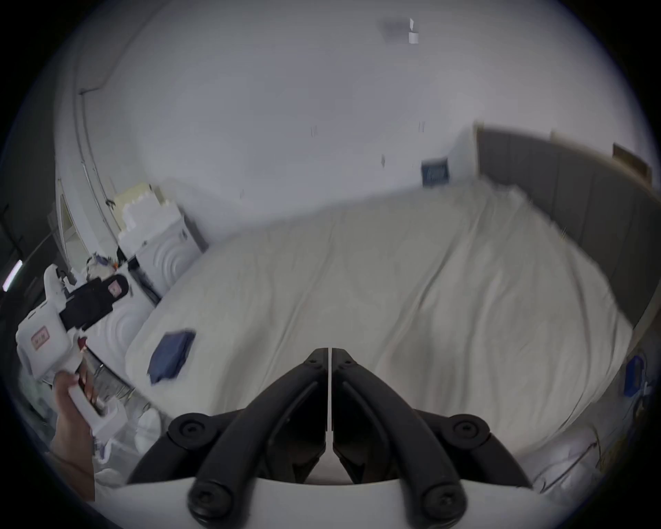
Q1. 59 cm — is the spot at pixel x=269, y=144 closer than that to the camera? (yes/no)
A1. No.

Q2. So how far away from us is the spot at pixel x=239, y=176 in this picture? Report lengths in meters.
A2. 1.182 m.

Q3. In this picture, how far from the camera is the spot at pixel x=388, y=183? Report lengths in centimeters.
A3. 109.7 cm.

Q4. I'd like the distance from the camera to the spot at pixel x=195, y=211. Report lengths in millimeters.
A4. 1392 mm.

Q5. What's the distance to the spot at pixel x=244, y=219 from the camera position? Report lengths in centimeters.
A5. 138.2 cm.

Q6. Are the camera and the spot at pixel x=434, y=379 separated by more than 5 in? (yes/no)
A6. Yes.

